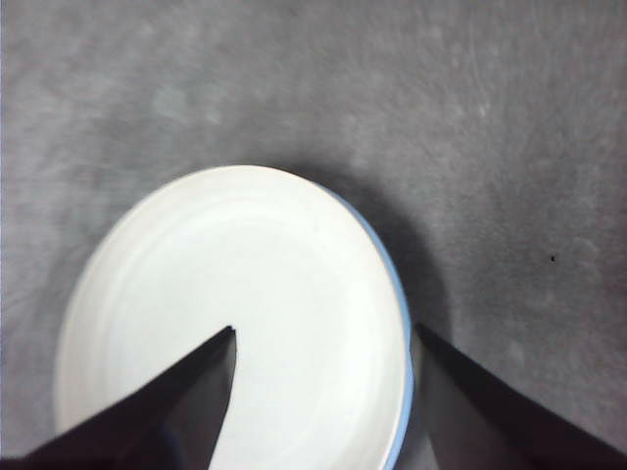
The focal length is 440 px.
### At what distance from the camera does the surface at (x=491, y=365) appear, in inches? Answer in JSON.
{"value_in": 7}

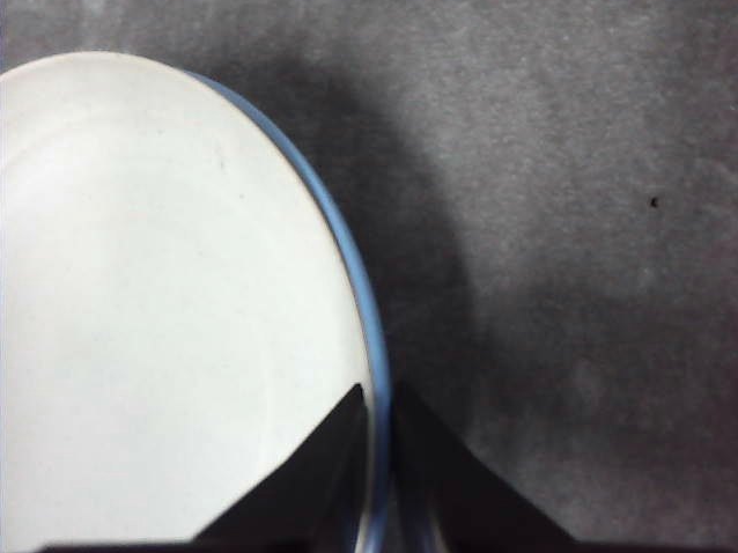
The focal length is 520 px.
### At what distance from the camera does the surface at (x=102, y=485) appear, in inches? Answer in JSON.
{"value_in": 7}

